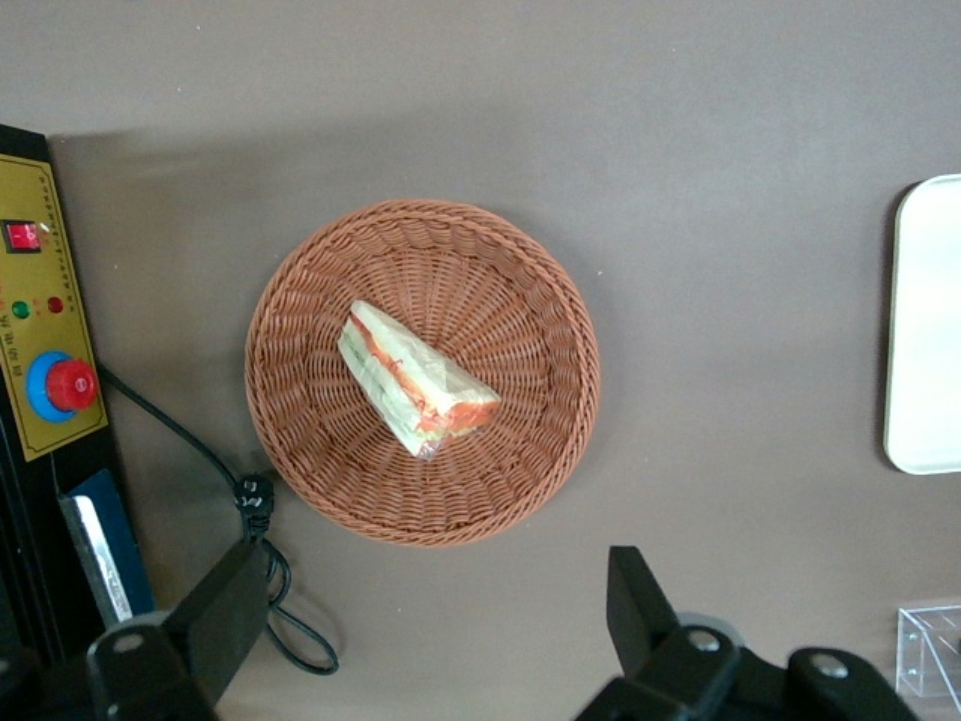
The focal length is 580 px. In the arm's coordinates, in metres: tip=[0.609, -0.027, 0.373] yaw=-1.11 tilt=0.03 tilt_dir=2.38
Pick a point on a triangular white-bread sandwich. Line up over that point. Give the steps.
Triangular white-bread sandwich: pixel (428, 398)
Where the gripper would land: (480, 356)
Offset right in the image ≈ -0.034 m
Offset up in the image ≈ -0.013 m
Image right, in the arm's axes = (cos(yaw), sin(yaw)) = (cos(-1.11), sin(-1.11)) = (0.445, -0.896)
Image up, in the arm's axes = (-sin(yaw), cos(yaw)) = (0.896, 0.445)
Move = offset right × image right + offset up × image up = -0.034 × (0.445, -0.896) + (-0.013) × (0.896, 0.445) = (-0.027, 0.025) m
Goal = tip + move = (0.609, -0.027) + (-0.027, 0.025) = (0.582, -0.002) m
Length of the move = √((-0.027)² + 0.025²) = 0.037 m
Lined up before moving (within 0.02 m)? 0.037 ≥ 0.02, so no
